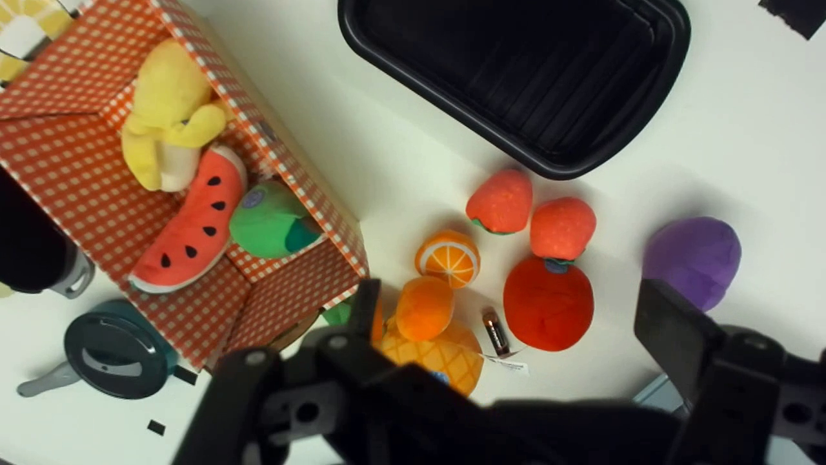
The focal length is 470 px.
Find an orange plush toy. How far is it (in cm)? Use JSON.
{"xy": [563, 223], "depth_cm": 38.9}
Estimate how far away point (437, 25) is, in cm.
37.9
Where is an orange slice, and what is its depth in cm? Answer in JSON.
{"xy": [448, 260], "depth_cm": 41.5}
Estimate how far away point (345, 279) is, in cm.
38.1
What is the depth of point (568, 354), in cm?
49.1
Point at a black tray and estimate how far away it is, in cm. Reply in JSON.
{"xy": [552, 72], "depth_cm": 38.4}
